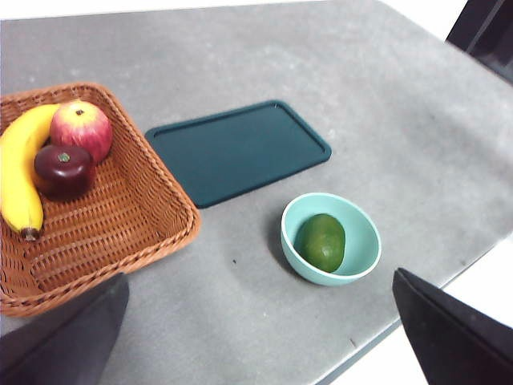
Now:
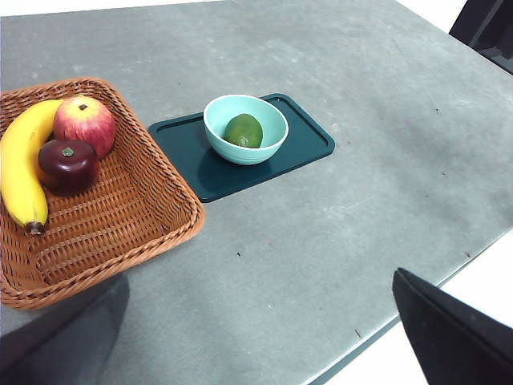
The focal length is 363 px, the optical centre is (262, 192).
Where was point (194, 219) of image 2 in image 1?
[190, 226]
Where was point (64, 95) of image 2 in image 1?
[61, 100]
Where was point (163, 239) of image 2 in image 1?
[158, 246]
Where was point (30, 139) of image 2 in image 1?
[26, 144]
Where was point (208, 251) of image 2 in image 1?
[203, 258]
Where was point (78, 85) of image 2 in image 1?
[75, 90]
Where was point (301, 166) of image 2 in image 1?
[298, 173]
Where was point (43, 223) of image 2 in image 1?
[38, 229]
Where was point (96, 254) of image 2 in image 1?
[91, 261]
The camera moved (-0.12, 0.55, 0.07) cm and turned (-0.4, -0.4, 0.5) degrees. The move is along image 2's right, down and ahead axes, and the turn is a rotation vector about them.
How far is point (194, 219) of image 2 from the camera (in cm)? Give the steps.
In image 1: (190, 226)
Lens distortion: small
Corrected for the turn = (190, 226) rotated by (0.4, 0.4, -0.5) degrees = (193, 224)
Shift in y = 224 - 219 = 5 px, too small to triangulate
Estimated depth ≈ 37.6 cm
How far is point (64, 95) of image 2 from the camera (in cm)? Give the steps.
In image 1: (61, 100)
Lens distortion: small
Corrected for the turn = (61, 100) rotated by (0.4, 0.4, -0.5) degrees = (63, 99)
Shift in y = 99 - 95 = 4 px, too small to triangulate
Estimated depth ≈ 47.6 cm
